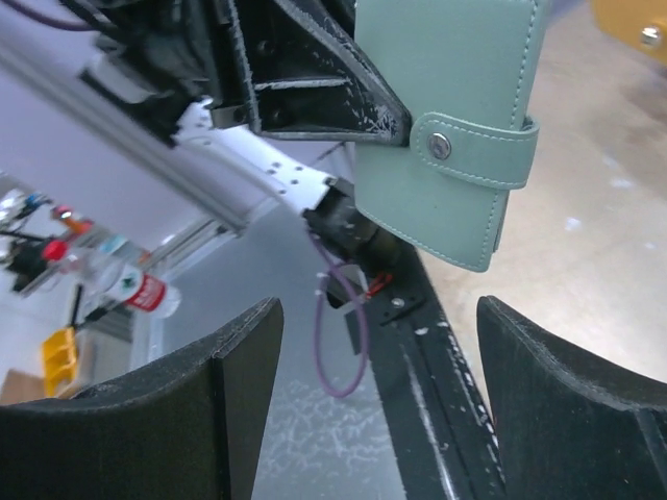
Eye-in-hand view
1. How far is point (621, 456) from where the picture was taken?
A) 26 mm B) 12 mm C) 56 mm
C
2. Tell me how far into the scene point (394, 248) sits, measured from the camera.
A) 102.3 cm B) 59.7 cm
B
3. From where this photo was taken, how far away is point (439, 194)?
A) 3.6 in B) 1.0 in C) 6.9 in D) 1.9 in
C
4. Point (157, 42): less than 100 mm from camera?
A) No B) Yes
A
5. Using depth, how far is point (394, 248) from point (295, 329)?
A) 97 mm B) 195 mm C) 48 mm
B
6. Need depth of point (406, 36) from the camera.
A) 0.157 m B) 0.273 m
A
